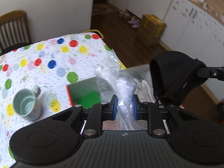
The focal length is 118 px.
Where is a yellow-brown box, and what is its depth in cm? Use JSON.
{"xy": [152, 29], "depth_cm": 173.0}
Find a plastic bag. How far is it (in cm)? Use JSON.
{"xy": [119, 78], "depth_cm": 17.2}
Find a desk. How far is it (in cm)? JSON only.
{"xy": [47, 59], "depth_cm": 42.6}
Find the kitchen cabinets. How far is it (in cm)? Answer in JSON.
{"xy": [196, 27], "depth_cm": 141.3}
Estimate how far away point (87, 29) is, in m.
1.394
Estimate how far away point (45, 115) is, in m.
0.291
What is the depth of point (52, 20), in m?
0.992
